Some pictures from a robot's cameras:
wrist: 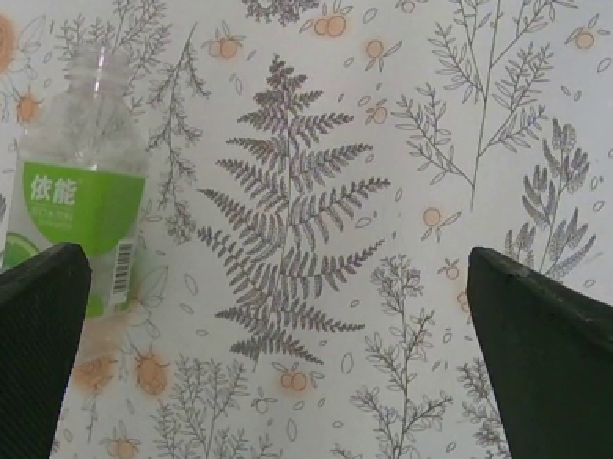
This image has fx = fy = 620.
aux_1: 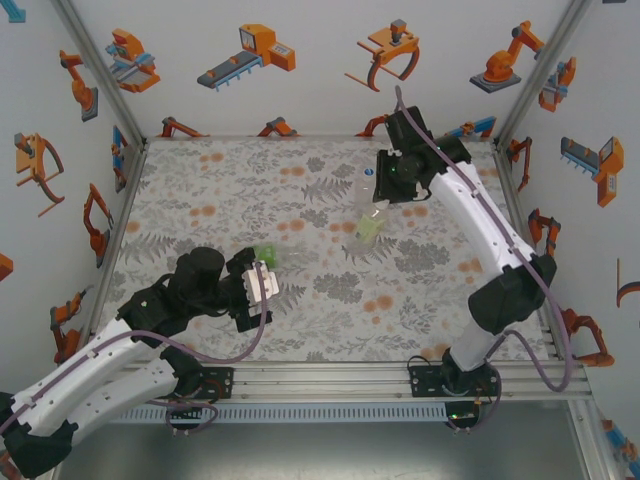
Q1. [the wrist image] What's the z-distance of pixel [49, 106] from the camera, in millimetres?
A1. 357 millimetres

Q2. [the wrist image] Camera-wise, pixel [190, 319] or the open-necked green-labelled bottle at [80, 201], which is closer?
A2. the open-necked green-labelled bottle at [80, 201]

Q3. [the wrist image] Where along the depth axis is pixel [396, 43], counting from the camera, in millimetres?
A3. 306 millimetres

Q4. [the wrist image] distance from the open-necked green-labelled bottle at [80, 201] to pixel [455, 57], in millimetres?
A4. 194 millimetres

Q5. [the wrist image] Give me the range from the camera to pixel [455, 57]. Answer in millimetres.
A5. 299 millimetres

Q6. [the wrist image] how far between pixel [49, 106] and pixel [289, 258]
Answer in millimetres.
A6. 175 millimetres

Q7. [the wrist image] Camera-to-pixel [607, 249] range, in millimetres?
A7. 284 millimetres

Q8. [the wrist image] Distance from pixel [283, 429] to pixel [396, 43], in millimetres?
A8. 204 millimetres

